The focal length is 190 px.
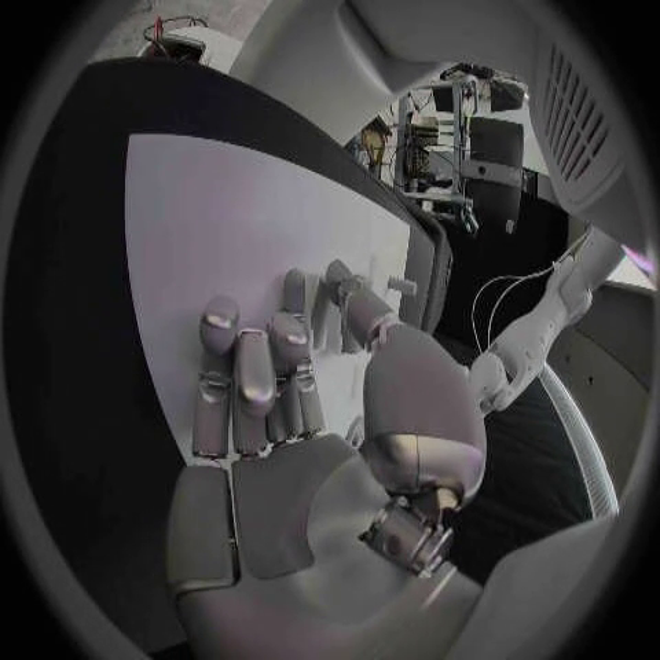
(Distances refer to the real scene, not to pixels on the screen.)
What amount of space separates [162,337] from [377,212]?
0.235 m

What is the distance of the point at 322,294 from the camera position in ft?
0.536

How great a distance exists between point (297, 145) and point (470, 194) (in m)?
1.212

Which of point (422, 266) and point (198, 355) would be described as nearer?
point (198, 355)

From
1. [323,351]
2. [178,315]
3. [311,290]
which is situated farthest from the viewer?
[323,351]

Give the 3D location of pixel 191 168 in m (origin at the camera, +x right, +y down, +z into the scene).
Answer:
(-0.065, -0.063, 0.063)

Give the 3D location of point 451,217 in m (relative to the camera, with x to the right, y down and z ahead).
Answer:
(0.938, -0.662, 1.087)

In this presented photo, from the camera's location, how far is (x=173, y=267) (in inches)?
2.78

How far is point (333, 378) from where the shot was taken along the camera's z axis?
0.216 meters

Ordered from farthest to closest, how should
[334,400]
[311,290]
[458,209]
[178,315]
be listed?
[458,209]
[334,400]
[311,290]
[178,315]

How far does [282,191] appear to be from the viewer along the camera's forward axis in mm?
107

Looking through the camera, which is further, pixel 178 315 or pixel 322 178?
pixel 322 178

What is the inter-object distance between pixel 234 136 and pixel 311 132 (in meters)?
0.064

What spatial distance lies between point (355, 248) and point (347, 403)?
17.7cm

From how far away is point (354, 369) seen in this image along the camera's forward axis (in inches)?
10.10

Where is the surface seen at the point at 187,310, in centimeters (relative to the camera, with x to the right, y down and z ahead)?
(-7.3, -0.8, 8.1)

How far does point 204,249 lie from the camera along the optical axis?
81 mm

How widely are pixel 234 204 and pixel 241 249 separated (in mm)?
22

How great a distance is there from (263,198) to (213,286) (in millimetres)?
52

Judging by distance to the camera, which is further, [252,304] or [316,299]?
[316,299]

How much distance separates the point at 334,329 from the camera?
193 mm

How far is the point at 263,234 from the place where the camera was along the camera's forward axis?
0.106 m

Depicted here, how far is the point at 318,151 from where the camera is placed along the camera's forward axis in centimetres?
12.0
